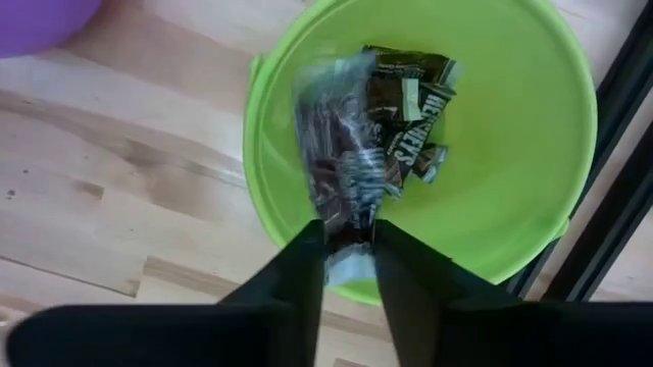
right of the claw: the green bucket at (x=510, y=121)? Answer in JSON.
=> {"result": true}
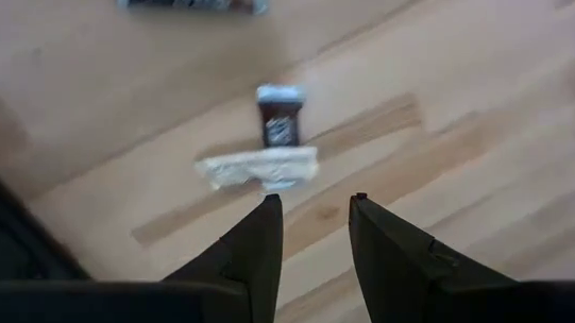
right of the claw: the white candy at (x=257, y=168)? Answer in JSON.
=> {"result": false}
